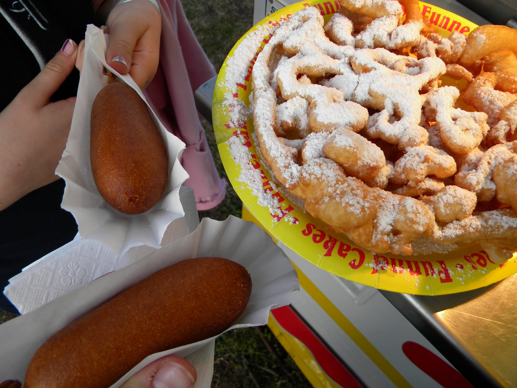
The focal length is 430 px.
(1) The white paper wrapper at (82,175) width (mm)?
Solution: 87 mm
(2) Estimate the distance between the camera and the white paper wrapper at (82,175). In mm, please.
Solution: 309 mm
